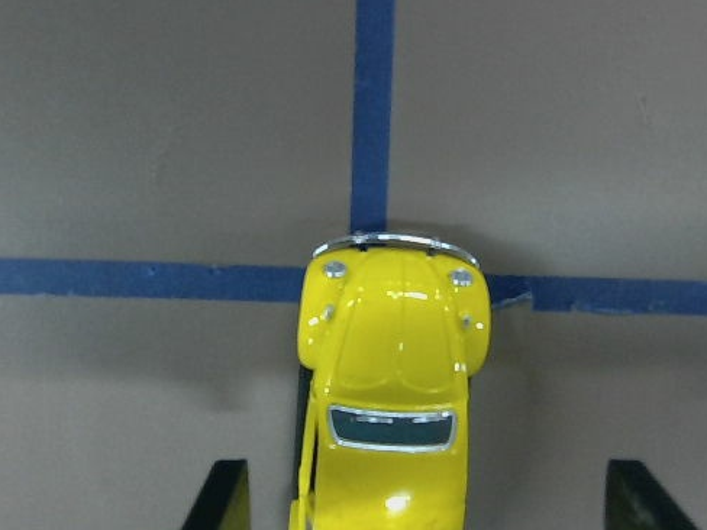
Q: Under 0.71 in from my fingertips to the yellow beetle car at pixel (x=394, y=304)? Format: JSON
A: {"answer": false}
